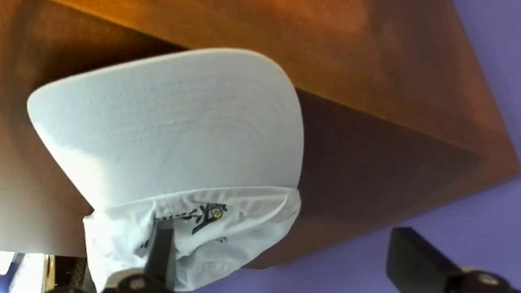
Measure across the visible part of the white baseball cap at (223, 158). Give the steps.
Actual size ≈ 13.3 cm
Endpoints: (82, 195), (303, 138)
Size in the image = √((303 − 82)² + (195 − 138)²) = 228 px
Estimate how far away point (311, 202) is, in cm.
35.8
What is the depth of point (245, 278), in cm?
67.3
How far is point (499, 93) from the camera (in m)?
0.381
